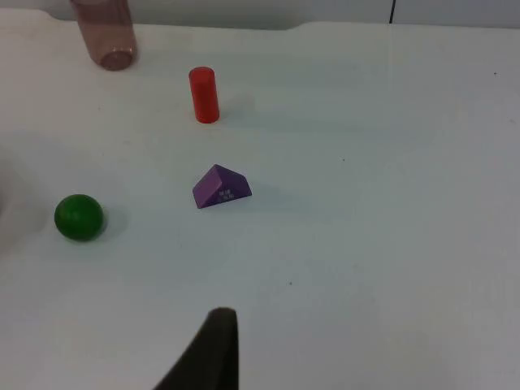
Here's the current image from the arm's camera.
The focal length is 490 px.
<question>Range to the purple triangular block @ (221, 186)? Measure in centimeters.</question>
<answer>48.9 centimeters</answer>
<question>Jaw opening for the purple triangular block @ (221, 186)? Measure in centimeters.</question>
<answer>3.9 centimeters</answer>
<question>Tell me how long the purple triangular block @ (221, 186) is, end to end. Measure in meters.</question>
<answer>0.056 meters</answer>
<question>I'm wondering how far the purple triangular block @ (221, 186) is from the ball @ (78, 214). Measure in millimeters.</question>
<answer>136 millimeters</answer>
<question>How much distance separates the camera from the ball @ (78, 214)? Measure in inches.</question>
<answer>18.3 inches</answer>
